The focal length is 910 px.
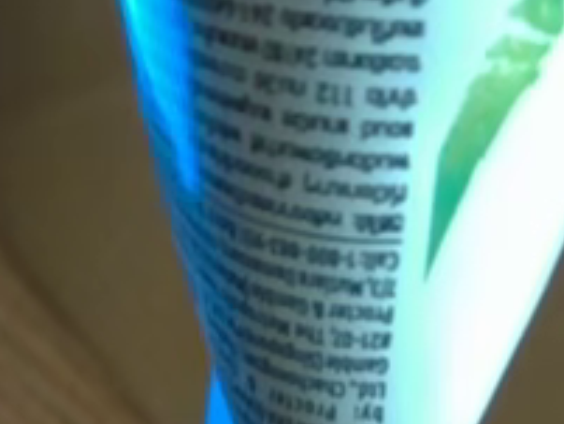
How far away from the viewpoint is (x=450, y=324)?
0.061 metres

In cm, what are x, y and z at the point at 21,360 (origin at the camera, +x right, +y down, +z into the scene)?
(-7.8, 4.4, 28.2)

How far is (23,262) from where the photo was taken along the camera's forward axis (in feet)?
0.951

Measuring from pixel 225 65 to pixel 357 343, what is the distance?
0.066ft

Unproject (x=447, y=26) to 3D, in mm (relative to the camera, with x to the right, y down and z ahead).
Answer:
(10, -11, 52)

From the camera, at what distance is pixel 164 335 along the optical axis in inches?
12.42

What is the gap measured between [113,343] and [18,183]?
0.070m

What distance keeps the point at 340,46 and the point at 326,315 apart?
0.018m

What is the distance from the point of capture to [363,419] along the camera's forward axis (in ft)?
0.206

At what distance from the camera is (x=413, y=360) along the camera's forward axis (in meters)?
0.061

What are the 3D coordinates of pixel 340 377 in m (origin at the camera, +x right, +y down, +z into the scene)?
(0.004, 0.011, 0.062)

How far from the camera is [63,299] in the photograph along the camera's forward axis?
0.304 m

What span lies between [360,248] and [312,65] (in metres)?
0.012

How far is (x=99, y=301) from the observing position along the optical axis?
0.311 meters

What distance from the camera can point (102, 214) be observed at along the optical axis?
285 millimetres

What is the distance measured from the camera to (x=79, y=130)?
0.264 meters
